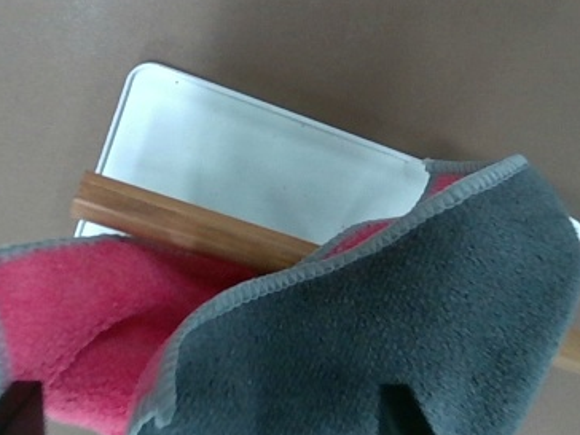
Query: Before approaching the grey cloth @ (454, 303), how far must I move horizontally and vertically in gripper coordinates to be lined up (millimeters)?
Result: right 66 millimeters, up 24 millimeters
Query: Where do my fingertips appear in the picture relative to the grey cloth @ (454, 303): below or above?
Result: below
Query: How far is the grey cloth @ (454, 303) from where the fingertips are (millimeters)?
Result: 71 millimeters
